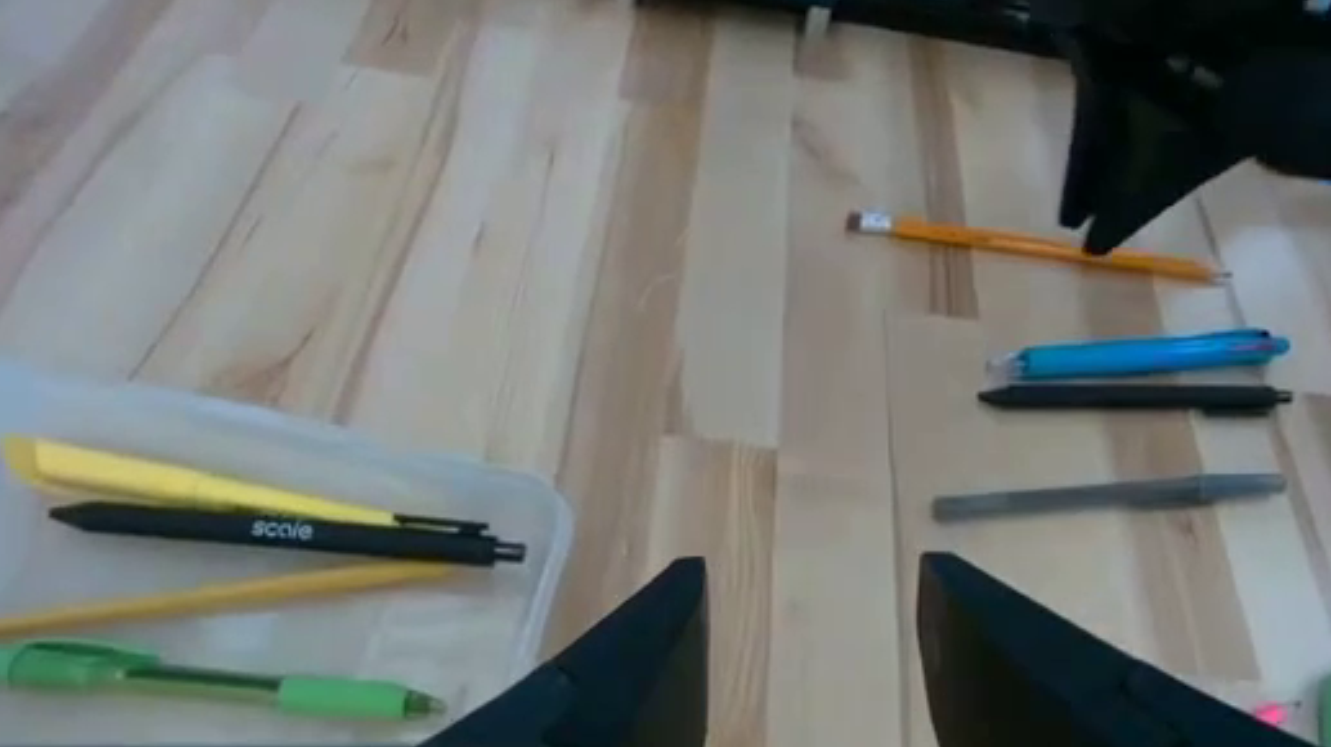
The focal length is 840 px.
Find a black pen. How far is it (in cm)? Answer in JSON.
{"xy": [469, 547], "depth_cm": 26.2}
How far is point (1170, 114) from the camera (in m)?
0.294
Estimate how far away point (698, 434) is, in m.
0.315
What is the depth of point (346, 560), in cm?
26.6
